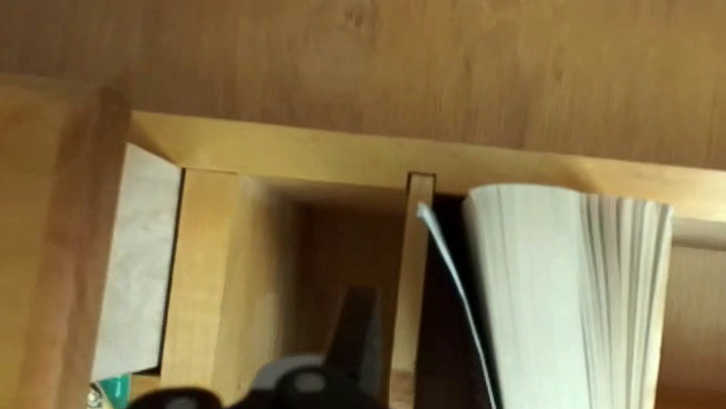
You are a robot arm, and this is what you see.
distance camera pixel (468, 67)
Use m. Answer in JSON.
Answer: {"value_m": 0.391}
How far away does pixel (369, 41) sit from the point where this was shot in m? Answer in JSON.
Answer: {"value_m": 0.395}
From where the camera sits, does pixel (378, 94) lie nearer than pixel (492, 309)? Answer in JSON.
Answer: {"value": false}
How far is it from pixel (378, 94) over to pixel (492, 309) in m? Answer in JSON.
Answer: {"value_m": 0.227}
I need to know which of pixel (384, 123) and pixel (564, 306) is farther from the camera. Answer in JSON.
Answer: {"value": "pixel (384, 123)"}
